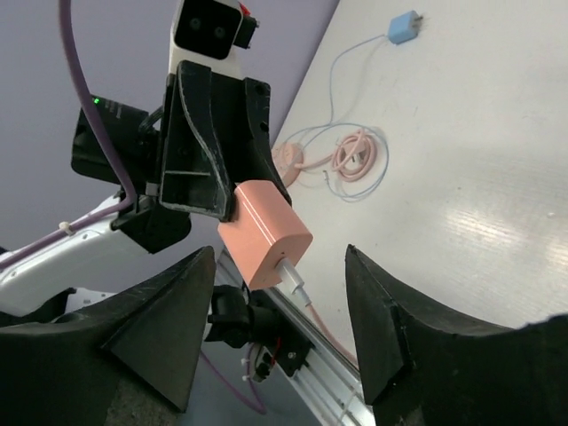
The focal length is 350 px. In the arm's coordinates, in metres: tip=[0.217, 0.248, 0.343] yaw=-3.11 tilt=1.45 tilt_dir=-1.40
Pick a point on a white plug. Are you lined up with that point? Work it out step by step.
White plug: at (292, 275)
Going straight down, the gripper lands at: (552, 339)
Error right in the image ≈ -0.017 m
Error up in the image ≈ 0.000 m
Image right, in the arm's axes = (cos(yaw), sin(yaw)) = (cos(-3.11), sin(-3.11)) = (-1.000, -0.032)
Image up, in the arm's axes = (-sin(yaw), cos(yaw)) = (0.032, -1.000)
Move = error right × image right + error up × image up = -0.017 × (-1.000, -0.032) + 0.000 × (0.032, -1.000) = (0.017, 0.001) m
New position = tip + move = (0.217, 0.248) + (0.017, 0.001) = (0.234, 0.249) m
Distance to move = √(0.017² + 0.001²) = 0.017 m
Lined up (within 0.02 m)? 0.017 < 0.02, so yes
